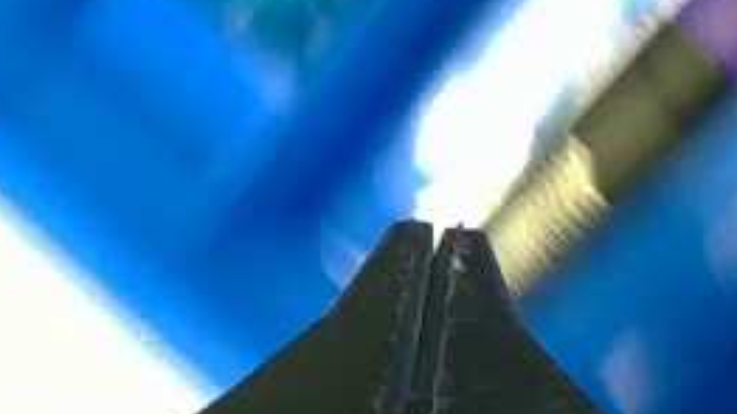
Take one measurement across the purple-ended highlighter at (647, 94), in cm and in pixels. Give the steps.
Actual size: about 2.2 cm
Endpoints: (615, 63), (691, 138)
Apparent size = sqrt((691 - 615)^2 + (138 - 63)^2) = 107 px
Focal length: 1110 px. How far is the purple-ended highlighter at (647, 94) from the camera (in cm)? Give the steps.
Depth = focal length * actual size / apparent size = 1110 * 2.2 / 107 = 22.8 cm
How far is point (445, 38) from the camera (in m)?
0.239
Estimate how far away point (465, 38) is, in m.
0.242
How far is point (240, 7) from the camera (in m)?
0.197
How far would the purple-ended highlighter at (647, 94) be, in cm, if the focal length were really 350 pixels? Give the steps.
Depth = focal length * actual size / apparent size = 350 * 2.2 / 107 = 7.2 cm
